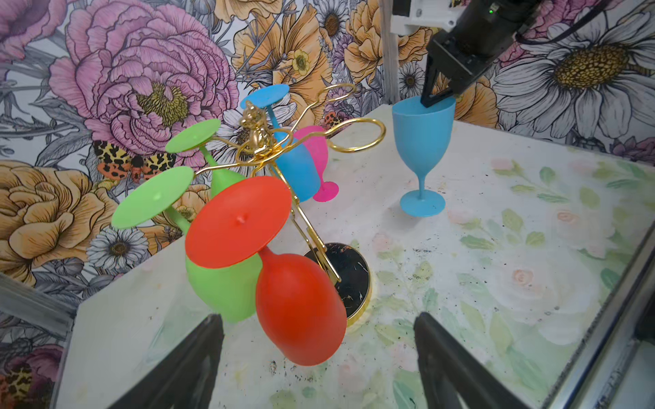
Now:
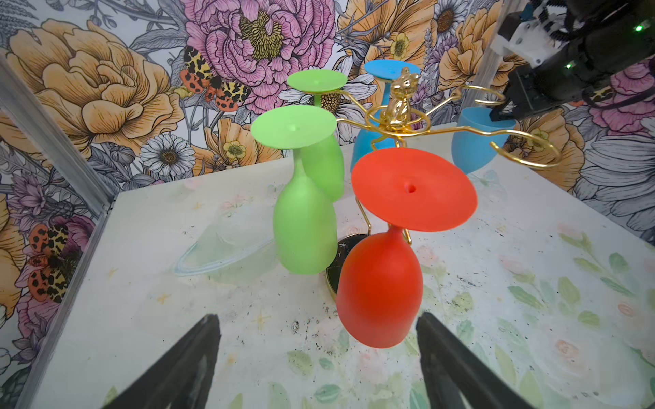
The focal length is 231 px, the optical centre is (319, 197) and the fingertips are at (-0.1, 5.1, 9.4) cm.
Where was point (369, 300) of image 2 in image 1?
[280, 325]
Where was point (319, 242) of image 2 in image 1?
[238, 285]
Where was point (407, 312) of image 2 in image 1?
[325, 320]
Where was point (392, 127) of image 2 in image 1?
[260, 155]
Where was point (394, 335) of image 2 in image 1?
[322, 347]
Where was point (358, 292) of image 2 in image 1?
[271, 324]
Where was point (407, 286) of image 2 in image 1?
[311, 296]
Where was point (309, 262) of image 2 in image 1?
[239, 307]
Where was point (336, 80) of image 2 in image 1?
[209, 129]
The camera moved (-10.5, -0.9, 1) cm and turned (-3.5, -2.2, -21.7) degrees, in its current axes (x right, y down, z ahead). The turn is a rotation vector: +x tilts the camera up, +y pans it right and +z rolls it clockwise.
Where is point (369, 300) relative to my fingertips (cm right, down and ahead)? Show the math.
Match in image 1: (280, 325)
Lens distortion: small
Corrected for the turn = (280, 325) rotated by (3.5, 2.2, 21.7) degrees = (250, 286)
Shift in x = 250 - 369 = -119 px
Pixels from centre = 250 - 319 = -69 px
Depth = (focal length × move right - pixels from centre × move ahead) / shift = (231 × (-10.5) - (-69) × 1) / (-119) = (-2425.5 - (-69)) / (-119) = -2356.5 / (-119) = 19.8 cm
Right of the camera ≈ 4.4 cm
Down from the camera ≈ 8.4 cm
From the fingertips = (right, down, depth) - fingertips = (4.4, 8.4, 19.8) - (-0.1, 5.1, 9.4) = (4.5, 3.3, 10.4) cm
Between the fingers? no
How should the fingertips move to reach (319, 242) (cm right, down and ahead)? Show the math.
Match in image 1: (238, 285)
Lens distortion: small
Corrected for the turn = (238, 285) rotated by (3.5, 2.2, 21.7) degrees = (226, 235)
Shift in x = 226 - 319 = -93 px
Pixels from centre = 226 - 319 = -93 px
Depth = (focal length × move right - pixels from centre × move ahead) / shift = (231 × (-10.5) - (-93) × 1) / (-93) = (-2425.5 - (-93)) / (-93) = -2332.5 / (-93) = 25.1 cm
Right of the camera ≈ 0.0 cm
Down from the camera ≈ 4.6 cm
From the fingertips = (right, down, depth) - fingertips = (0.0, 4.6, 25.1) - (-0.1, 5.1, 9.4) = (0.1, -0.5, 15.7) cm
Between the fingers? no
